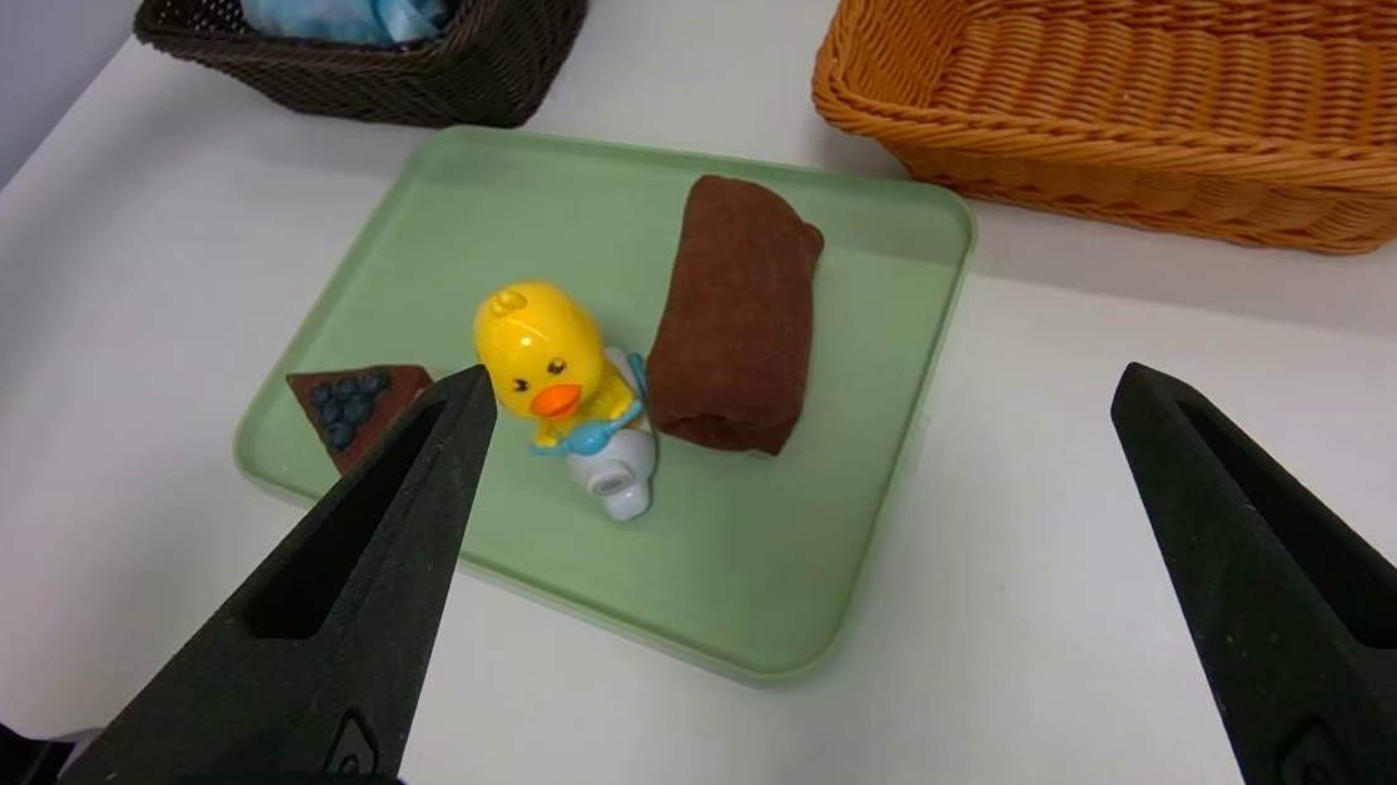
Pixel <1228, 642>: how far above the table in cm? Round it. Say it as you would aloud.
twenty-six centimetres
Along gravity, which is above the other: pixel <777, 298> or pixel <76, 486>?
pixel <777, 298>
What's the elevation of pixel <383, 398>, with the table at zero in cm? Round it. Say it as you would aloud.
five centimetres
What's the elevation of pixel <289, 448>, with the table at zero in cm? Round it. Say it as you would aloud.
zero centimetres
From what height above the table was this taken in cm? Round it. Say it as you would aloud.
thirty-six centimetres
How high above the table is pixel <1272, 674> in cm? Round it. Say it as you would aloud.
twenty-six centimetres
